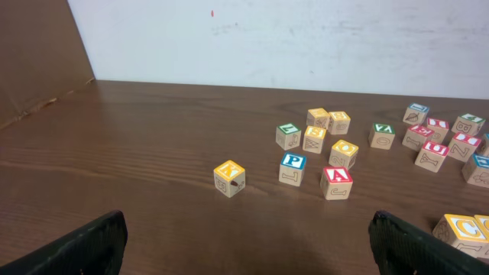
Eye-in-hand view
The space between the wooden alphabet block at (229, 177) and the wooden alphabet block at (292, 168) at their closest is 4.7 cm.
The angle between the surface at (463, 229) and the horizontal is 1 degree.
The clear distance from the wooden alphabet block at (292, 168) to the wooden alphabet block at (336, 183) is 2.2 cm.
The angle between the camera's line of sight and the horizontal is 34 degrees.
